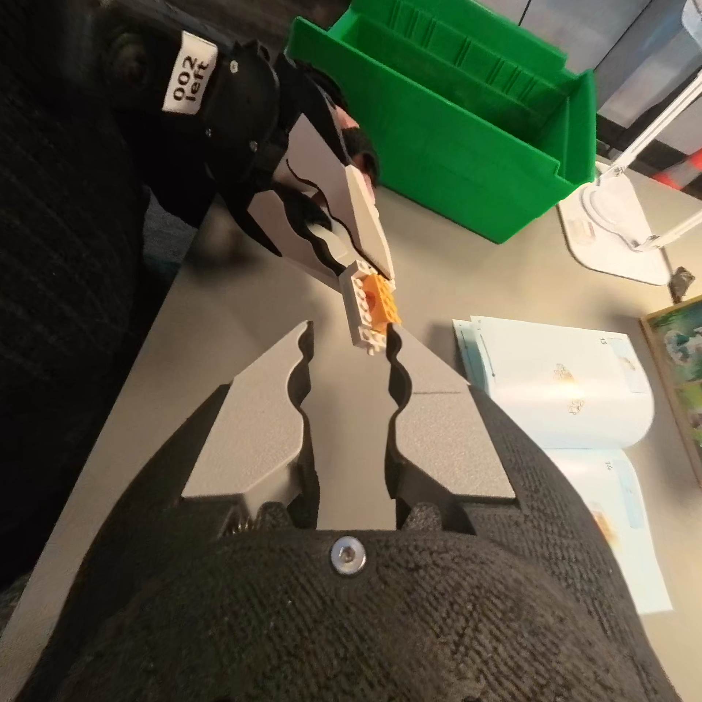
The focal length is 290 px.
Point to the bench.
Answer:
[265,342]

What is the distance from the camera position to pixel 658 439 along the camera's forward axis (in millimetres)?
308

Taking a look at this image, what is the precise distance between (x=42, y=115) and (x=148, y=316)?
0.125m

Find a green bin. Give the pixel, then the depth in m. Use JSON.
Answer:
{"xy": [456, 152], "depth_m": 0.273}

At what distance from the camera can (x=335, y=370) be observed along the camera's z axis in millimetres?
245

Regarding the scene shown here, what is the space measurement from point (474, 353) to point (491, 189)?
0.543 ft

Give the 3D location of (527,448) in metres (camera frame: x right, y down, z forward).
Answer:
(0.044, 0.024, 0.073)

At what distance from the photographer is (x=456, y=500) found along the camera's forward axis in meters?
0.063

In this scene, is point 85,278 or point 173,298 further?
point 173,298

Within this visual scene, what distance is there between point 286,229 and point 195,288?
10.3cm

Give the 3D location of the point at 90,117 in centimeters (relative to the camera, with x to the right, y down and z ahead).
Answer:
(-14.1, -12.6, 16.0)

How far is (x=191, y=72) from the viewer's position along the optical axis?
0.162 m

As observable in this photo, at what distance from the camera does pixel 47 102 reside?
134mm

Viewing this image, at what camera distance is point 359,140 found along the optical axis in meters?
0.177

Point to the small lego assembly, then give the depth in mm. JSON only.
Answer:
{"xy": [370, 308], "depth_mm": 161}

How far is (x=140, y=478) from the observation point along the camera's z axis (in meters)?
0.067

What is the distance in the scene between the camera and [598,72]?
1.954 m

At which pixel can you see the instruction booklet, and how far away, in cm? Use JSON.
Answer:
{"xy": [551, 383], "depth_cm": 24.8}

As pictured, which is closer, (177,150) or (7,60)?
(7,60)

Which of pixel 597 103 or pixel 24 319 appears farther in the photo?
pixel 597 103

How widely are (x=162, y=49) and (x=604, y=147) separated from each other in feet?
9.660
